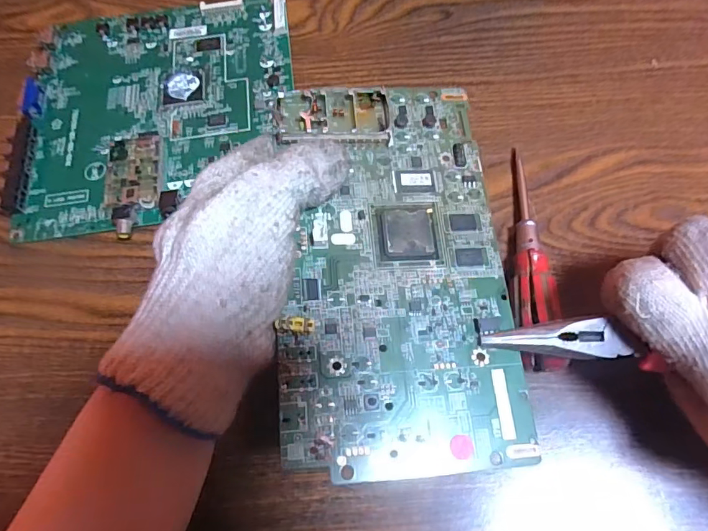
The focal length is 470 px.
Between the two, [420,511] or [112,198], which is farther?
[112,198]

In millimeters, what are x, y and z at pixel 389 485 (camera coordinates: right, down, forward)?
(18, 108, 231)

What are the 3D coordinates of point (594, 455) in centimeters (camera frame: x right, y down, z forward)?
(12.0, 9.4, 23.4)

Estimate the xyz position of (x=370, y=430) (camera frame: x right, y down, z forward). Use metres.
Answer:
(0.007, 0.065, 0.187)

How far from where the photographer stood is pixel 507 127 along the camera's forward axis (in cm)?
31.0

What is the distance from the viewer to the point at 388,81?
329 millimetres

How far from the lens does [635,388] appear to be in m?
0.243

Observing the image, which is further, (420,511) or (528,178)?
(528,178)

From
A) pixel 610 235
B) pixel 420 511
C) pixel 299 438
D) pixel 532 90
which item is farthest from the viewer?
pixel 532 90

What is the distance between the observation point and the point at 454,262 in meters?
0.217

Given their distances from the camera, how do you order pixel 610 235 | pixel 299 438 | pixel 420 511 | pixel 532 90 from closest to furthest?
1. pixel 299 438
2. pixel 420 511
3. pixel 610 235
4. pixel 532 90

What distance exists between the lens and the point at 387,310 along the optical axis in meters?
0.205

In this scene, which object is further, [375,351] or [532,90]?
[532,90]

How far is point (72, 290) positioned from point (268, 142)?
15.4cm

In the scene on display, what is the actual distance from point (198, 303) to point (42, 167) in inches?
8.49

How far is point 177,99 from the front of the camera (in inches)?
12.76

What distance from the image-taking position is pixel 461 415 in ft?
0.633

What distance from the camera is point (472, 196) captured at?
230mm

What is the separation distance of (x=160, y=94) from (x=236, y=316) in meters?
0.225

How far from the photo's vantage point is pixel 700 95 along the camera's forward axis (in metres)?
0.312

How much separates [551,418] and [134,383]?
0.197 m

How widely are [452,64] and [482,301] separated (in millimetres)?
202

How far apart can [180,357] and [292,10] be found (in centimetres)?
29.4
